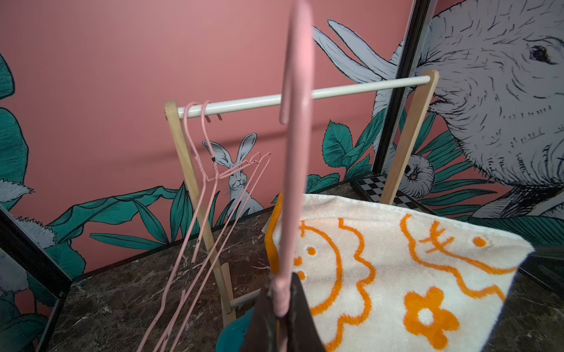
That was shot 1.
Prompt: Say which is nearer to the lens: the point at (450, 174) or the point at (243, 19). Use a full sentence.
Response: Of the point at (450, 174) and the point at (243, 19), nearest the camera position is the point at (243, 19).

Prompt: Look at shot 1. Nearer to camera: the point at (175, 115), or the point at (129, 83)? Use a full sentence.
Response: Depth-wise, of the point at (175, 115) and the point at (129, 83), the nearer is the point at (175, 115).

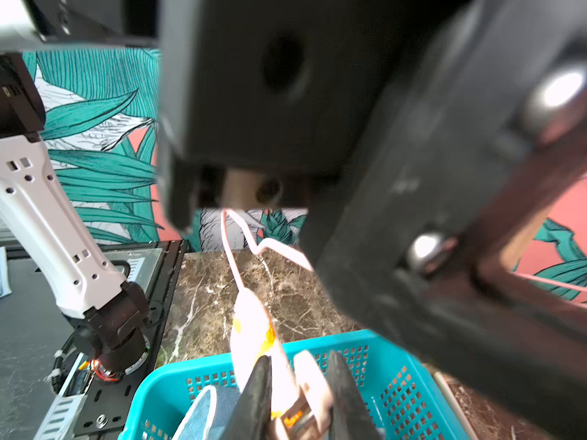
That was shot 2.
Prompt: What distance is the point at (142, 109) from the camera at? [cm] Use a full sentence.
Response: Seen from the camera, the point at (142, 109) lies at a depth of 51.2 cm.

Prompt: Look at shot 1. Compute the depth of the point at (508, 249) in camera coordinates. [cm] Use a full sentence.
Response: The point at (508, 249) lies at roughly 19.2 cm from the camera.

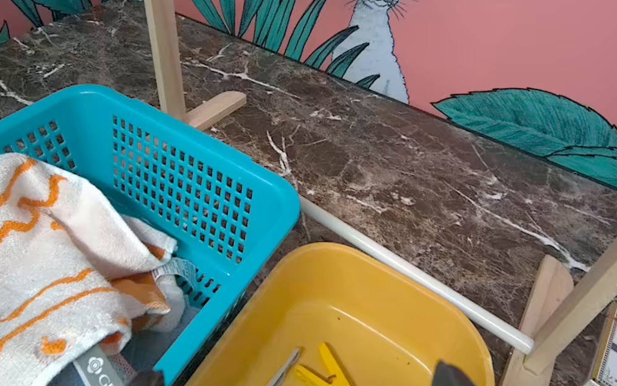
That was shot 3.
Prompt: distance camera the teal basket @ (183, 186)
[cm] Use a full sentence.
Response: The teal basket @ (183, 186) appears at a camera distance of 37.7 cm.

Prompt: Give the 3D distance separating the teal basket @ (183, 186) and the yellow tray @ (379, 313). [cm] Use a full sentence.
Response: As the crow flies, the teal basket @ (183, 186) to the yellow tray @ (379, 313) is 19.9 cm.

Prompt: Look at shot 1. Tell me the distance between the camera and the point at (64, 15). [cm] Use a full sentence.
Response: Relative to the camera, the point at (64, 15) sits at a depth of 35.2 cm.

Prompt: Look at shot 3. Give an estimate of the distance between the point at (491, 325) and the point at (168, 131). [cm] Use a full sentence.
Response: Taking depth into account, the point at (491, 325) and the point at (168, 131) are 31.5 cm apart.

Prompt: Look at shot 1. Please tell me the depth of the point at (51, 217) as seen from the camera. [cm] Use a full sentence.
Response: The camera is separated from the point at (51, 217) by 48.0 cm.

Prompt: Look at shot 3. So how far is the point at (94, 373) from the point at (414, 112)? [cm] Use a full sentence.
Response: The distance separating the point at (94, 373) and the point at (414, 112) is roughly 51.0 cm.

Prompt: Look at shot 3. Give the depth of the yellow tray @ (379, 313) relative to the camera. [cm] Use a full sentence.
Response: Seen from the camera, the yellow tray @ (379, 313) lies at a depth of 35.9 cm.

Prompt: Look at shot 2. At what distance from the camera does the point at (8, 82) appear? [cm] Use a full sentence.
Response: From the lens, the point at (8, 82) is about 24.3 cm away.

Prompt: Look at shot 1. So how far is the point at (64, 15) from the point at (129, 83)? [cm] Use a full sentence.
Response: The vector from the point at (64, 15) to the point at (129, 83) has a length of 12.9 cm.

